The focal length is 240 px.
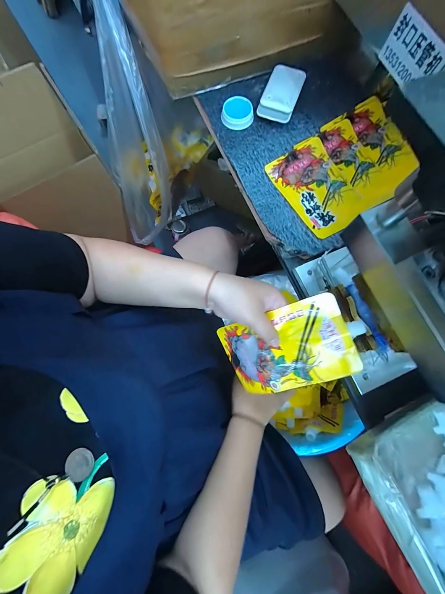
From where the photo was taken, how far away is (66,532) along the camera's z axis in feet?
0.57

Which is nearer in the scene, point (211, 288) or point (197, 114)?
point (211, 288)

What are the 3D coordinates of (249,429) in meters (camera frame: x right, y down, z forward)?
(0.047, 0.225, 0.399)

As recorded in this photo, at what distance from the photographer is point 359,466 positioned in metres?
0.32

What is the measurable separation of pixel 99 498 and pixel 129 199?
757mm

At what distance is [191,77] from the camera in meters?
0.44

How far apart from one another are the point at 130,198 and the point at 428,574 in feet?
3.13

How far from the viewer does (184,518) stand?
0.33m

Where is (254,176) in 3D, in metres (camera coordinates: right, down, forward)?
(0.058, -0.222, 0.434)

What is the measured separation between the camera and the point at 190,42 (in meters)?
0.39

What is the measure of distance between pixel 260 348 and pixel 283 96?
1.496ft

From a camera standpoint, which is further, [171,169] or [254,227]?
[254,227]

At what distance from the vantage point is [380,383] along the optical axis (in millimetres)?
356

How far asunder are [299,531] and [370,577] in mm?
753

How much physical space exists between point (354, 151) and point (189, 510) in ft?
2.15

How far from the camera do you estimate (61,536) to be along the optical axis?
0.561 feet

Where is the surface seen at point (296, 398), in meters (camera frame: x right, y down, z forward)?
(0.164, 0.226, 0.522)

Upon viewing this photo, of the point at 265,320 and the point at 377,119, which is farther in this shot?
the point at 377,119

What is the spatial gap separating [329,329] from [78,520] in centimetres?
30.8

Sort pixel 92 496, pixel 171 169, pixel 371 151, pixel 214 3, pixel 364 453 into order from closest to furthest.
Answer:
pixel 92 496 → pixel 364 453 → pixel 214 3 → pixel 371 151 → pixel 171 169

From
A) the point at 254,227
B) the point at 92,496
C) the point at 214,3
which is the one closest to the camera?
the point at 92,496

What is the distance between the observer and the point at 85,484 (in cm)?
19.7

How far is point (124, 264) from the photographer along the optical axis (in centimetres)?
34.3
